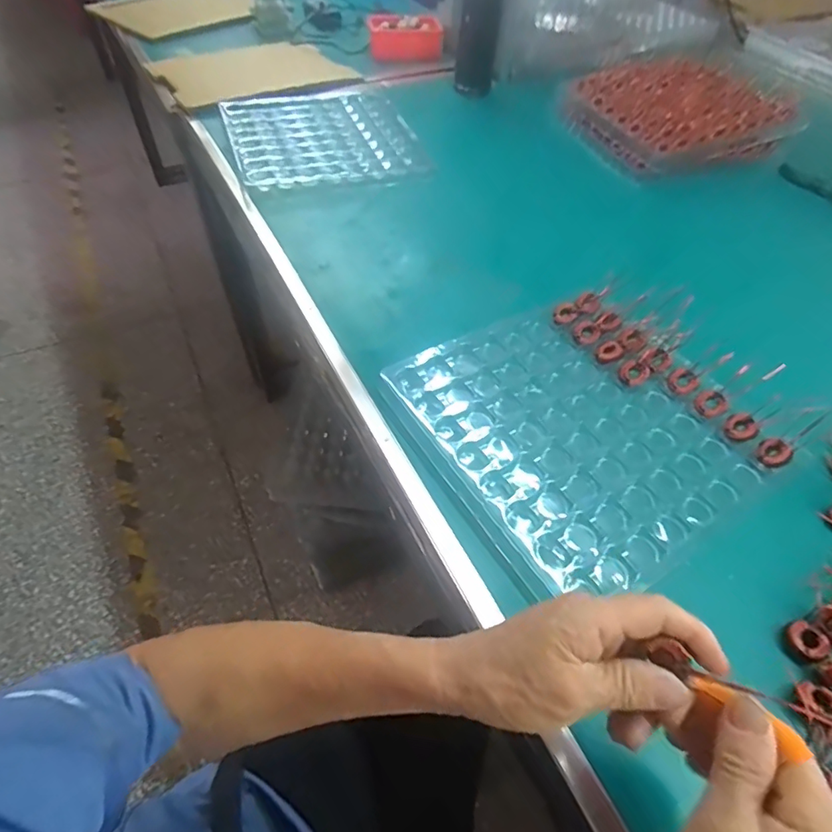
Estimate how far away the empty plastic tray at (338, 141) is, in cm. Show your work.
Opposite edges: (229, 146), (415, 133)
Physical size: about 30.0 cm
Apparent size = sqrt((415 - 229)^2 + (146 - 133)^2) = 186 px
Focal length: about 510 px
Distance from the camera = focal length * physical size / apparent size = 510 * 30.0 / 186 = 82.3 cm
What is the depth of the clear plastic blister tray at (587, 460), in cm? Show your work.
Opposite edges: (441, 342), (654, 583)
Physical size: about 30.1 cm
Apparent size = sqrt((654 - 441)^2 + (583 - 342)^2) = 322 px
Distance from the camera = focal length * physical size / apparent size = 510 * 30.1 / 322 = 47.7 cm
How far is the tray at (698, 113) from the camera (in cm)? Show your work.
Opposite edges: (576, 131), (793, 97)
Physical size: about 37.2 cm
Apparent size = sqrt((793 - 576)^2 + (131 - 97)^2) = 220 px
Distance from the camera = focal length * physical size / apparent size = 510 * 37.2 / 220 = 86.2 cm
